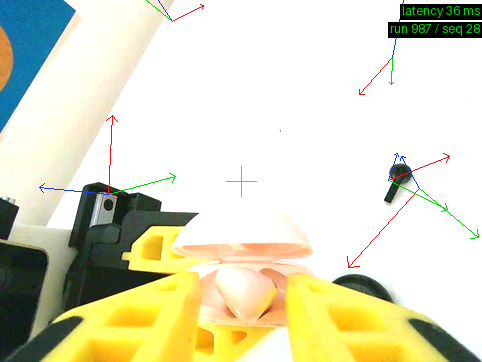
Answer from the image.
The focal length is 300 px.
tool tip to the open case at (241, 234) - 0.02 m
